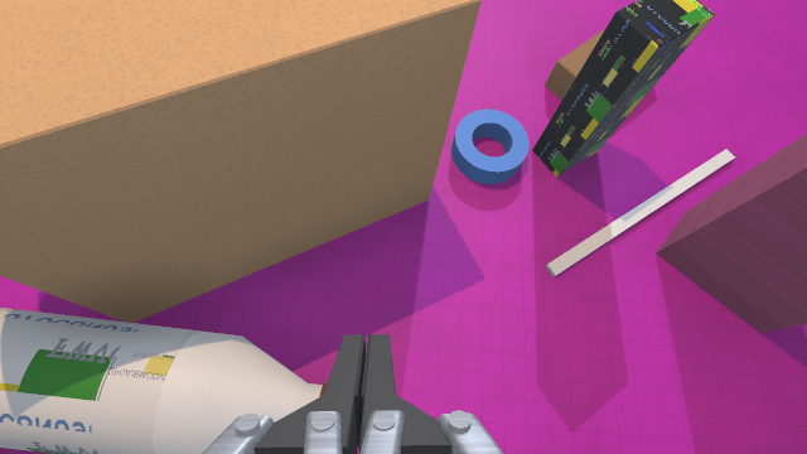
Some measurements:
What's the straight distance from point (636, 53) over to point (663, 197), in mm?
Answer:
152 millimetres.
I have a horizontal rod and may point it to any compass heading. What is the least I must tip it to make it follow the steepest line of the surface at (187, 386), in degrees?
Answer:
6 degrees.
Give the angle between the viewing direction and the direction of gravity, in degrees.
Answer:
24 degrees.
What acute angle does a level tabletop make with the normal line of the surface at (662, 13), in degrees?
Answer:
90 degrees.
